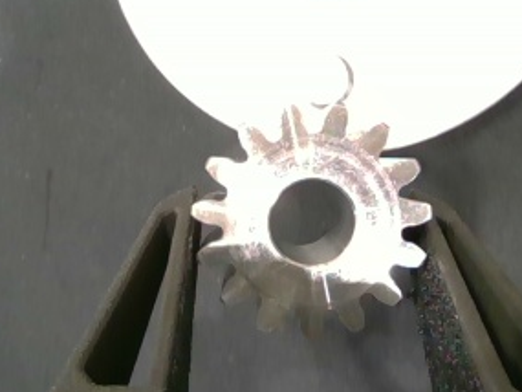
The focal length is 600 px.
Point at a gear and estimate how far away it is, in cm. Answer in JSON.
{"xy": [310, 273], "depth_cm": 10.3}
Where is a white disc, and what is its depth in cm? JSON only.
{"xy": [444, 35], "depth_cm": 17.0}
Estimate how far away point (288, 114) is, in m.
0.102
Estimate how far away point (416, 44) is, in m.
0.171
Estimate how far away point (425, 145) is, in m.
0.173
